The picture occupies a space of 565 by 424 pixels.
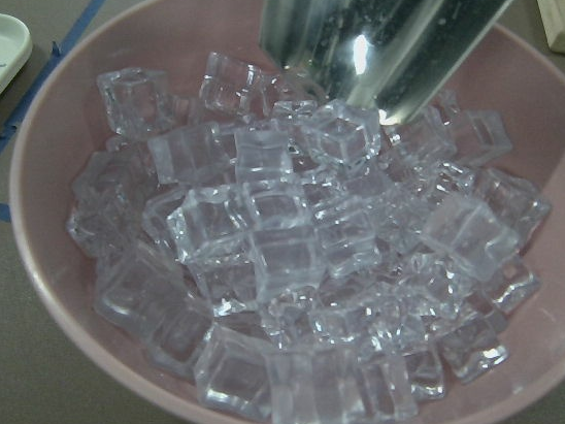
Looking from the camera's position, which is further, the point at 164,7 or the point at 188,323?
the point at 164,7

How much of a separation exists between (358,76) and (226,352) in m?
0.122

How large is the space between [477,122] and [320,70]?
0.245ft

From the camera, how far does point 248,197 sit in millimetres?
187

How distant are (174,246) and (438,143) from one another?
0.123 metres

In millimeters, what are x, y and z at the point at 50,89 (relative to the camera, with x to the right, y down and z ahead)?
(-83, -44, 172)

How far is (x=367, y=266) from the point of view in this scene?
183mm

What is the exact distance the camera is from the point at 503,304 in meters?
0.175

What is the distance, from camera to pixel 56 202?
16.6 cm

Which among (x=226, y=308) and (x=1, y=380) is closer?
(x=226, y=308)

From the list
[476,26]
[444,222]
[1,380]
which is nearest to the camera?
[476,26]

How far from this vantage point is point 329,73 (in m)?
0.208

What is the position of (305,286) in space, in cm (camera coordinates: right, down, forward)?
(0.9, 2.7, 17.7)

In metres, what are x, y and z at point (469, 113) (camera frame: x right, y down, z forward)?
(0.085, -0.044, 0.219)

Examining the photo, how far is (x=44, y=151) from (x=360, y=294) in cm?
12.3

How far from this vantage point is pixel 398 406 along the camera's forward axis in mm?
150

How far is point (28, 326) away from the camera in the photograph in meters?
0.220

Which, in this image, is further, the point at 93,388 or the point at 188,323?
the point at 93,388

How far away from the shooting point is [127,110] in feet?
0.664

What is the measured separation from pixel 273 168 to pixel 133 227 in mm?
61

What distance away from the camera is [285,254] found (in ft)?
0.595

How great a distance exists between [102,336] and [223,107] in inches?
5.24

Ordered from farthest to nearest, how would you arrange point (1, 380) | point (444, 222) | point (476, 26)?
point (1, 380) > point (444, 222) > point (476, 26)
